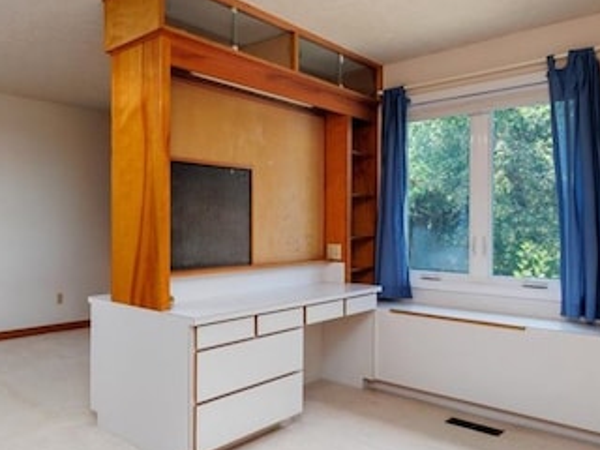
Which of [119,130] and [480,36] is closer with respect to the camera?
[119,130]

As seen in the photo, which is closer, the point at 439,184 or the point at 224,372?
the point at 224,372

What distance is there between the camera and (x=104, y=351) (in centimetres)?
289

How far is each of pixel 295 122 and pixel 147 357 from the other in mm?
2128

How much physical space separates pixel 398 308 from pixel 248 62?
2118mm

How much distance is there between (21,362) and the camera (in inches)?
160

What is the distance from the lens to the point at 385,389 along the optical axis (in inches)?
160

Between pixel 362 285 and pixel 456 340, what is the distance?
2.56 feet

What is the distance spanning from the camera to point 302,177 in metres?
4.06

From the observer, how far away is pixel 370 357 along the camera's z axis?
13.3ft

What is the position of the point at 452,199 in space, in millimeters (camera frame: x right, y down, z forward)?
(1111, -193, 4298)

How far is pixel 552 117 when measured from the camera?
3713 mm

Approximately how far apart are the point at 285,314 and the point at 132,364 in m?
0.96

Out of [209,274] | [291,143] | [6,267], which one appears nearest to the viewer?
[209,274]

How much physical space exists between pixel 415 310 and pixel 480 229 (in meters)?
0.78

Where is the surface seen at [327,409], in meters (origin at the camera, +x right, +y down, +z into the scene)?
(0.15, 1.26, 3.57)

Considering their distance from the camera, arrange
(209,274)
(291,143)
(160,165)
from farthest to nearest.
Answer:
(291,143), (209,274), (160,165)

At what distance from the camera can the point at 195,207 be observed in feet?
10.2

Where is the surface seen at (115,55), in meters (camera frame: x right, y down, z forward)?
(-1.09, -1.00, 2.83)

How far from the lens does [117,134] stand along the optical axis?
2.82 meters

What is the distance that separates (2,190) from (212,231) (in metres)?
3.05

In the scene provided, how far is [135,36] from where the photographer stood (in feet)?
8.71

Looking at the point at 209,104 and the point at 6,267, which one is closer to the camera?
the point at 209,104
